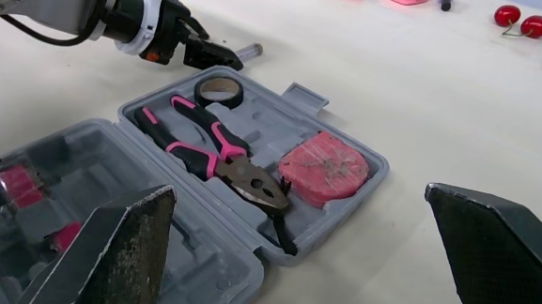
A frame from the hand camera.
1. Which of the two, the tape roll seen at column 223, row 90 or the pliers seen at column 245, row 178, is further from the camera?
tape roll
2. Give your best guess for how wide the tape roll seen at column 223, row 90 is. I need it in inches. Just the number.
1.7
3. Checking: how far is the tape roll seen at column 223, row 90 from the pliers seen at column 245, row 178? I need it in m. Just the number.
0.114
